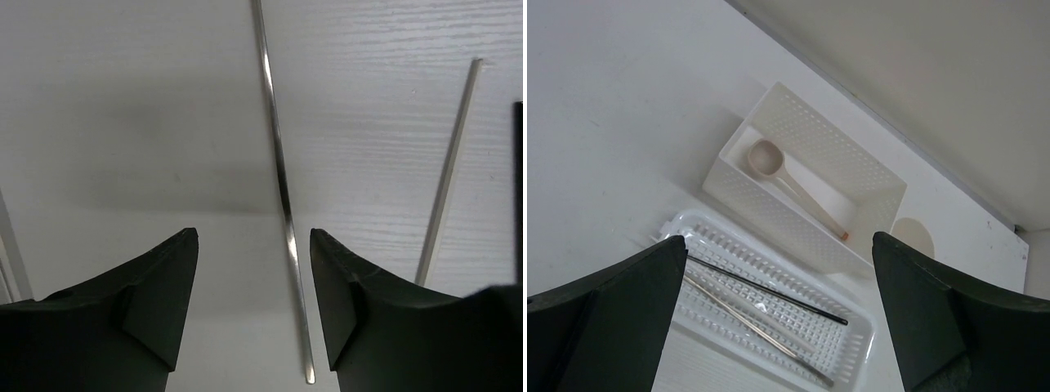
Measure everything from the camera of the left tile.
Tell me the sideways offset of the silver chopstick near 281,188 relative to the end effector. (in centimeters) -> right: 1.5 cm
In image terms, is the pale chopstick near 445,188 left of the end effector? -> no
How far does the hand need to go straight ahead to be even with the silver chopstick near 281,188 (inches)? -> 1.1 in
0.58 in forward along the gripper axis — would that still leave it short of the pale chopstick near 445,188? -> yes
